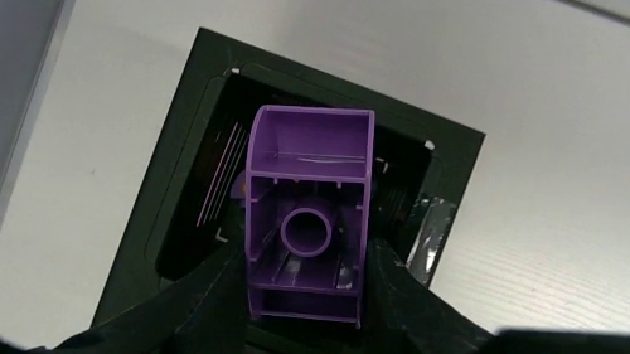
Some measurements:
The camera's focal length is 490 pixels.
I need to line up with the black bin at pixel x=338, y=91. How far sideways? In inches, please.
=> right by 0.5
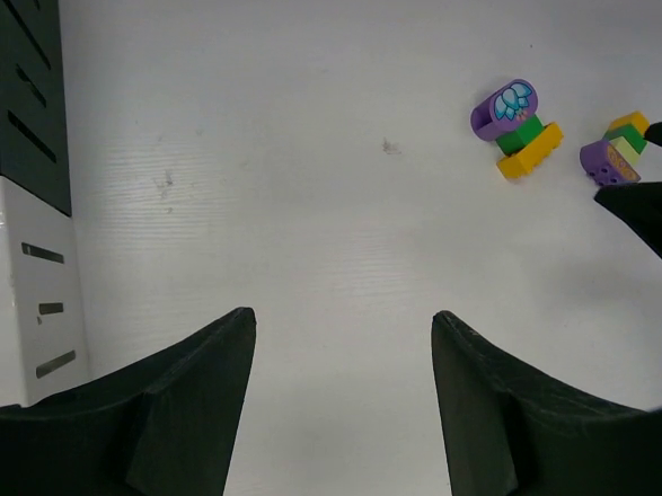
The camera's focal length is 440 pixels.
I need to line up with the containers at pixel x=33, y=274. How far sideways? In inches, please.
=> left by 6.2
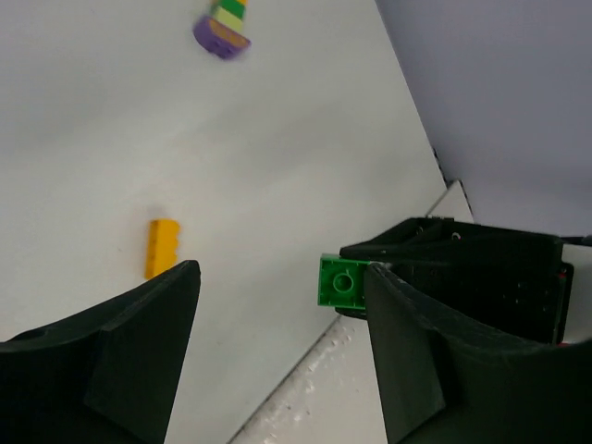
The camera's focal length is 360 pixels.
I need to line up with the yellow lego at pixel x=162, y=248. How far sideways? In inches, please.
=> left by 5.0
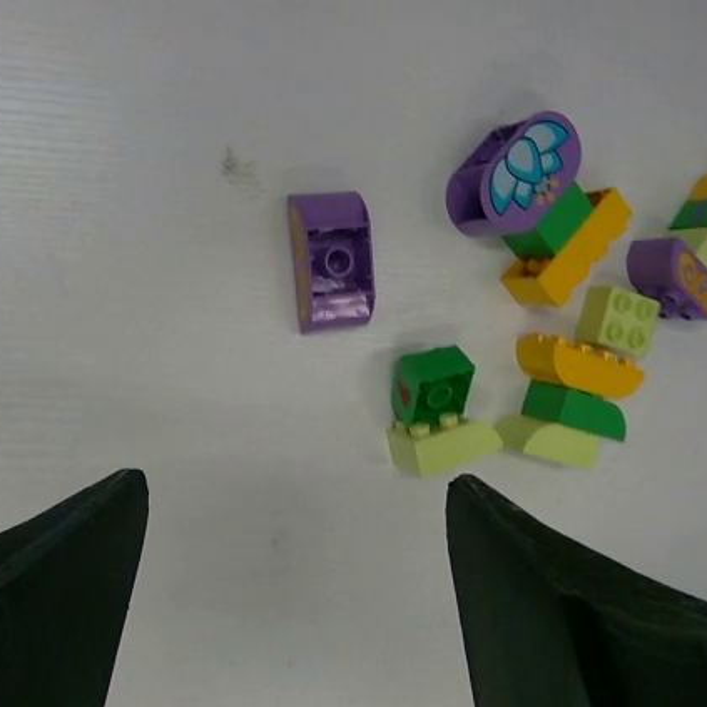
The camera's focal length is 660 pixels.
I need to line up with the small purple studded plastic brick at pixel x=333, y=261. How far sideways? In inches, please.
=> right by 0.5
